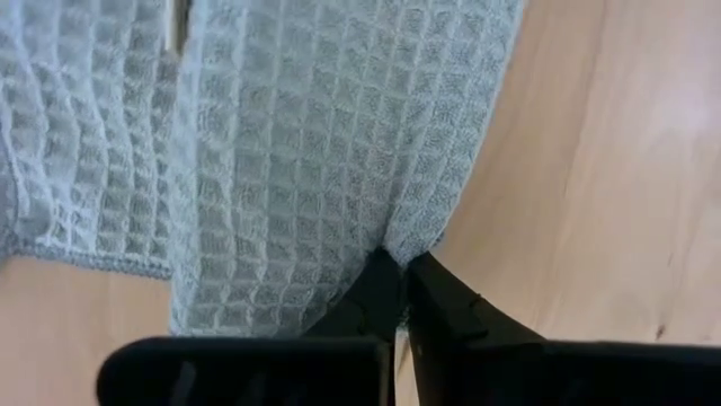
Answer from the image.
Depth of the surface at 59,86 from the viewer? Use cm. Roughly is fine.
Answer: 9
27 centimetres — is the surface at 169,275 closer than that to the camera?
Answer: yes
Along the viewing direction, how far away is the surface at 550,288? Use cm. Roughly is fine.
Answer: 12
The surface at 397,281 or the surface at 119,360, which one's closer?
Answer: surface at 119,360
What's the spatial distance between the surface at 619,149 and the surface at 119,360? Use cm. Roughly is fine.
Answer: 13
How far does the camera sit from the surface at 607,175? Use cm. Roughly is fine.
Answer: 11
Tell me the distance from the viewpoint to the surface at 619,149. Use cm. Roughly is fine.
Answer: 11
